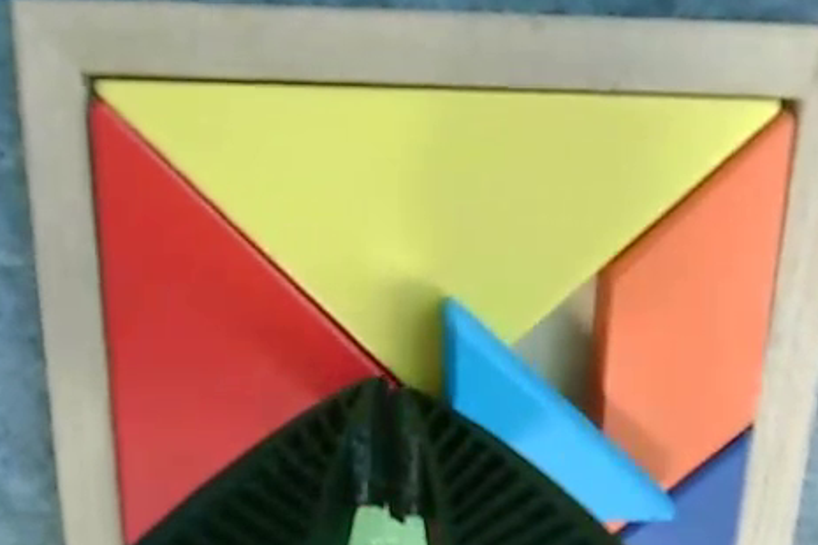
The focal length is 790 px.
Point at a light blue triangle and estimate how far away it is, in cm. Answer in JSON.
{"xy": [496, 391], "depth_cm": 11.4}
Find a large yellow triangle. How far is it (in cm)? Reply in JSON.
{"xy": [394, 201], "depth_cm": 11.5}
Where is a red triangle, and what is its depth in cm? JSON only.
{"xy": [222, 352], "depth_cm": 12.0}
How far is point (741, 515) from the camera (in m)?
0.132
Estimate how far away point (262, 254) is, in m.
0.116
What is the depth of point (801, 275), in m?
0.121
